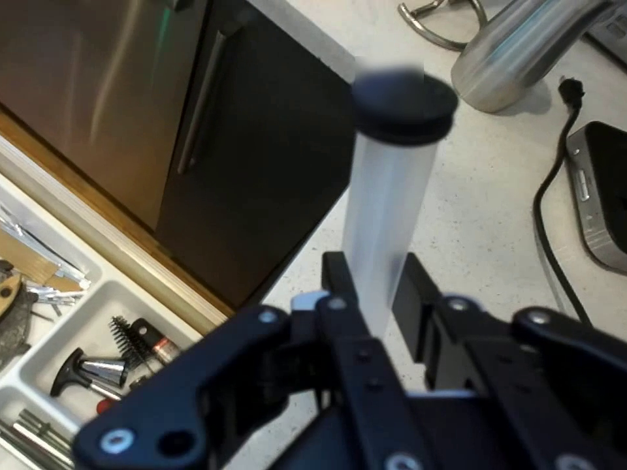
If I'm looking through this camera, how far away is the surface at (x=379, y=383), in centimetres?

9.1 centimetres

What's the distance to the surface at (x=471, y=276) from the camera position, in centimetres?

46.3 centimetres

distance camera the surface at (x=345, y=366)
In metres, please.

0.095 metres

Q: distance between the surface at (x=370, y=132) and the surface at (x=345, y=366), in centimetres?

6.5 centimetres

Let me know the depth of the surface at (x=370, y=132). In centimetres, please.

13.1 centimetres

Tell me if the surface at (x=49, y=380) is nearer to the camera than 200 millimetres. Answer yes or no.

no

